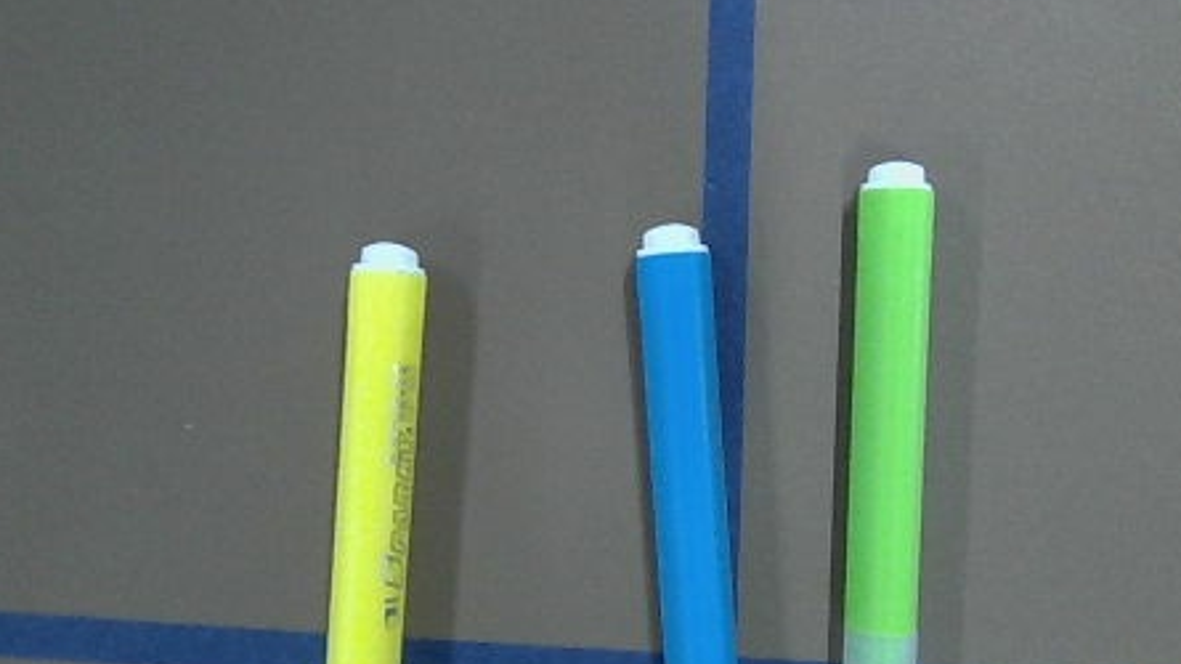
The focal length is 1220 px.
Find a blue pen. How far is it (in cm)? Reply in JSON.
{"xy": [678, 322], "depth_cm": 25.2}
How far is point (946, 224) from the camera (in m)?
0.265
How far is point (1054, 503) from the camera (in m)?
0.265
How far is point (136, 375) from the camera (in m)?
0.267
